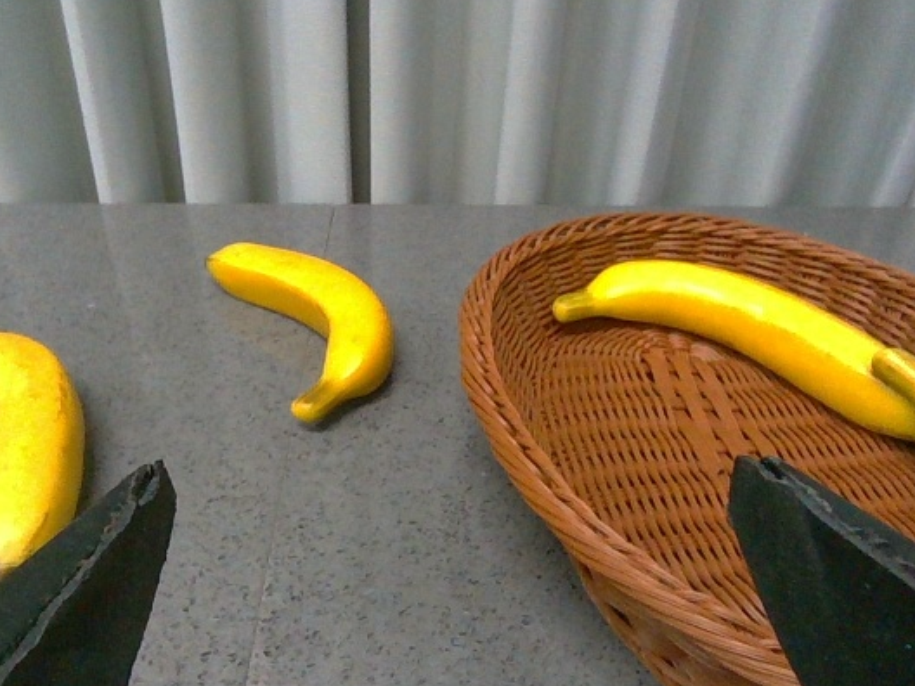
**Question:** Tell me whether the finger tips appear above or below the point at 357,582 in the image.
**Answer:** above

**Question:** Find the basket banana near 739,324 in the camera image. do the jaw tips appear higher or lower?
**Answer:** lower

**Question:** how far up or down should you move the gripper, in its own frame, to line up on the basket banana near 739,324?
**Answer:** 121 mm down

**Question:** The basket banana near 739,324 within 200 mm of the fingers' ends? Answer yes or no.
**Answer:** no

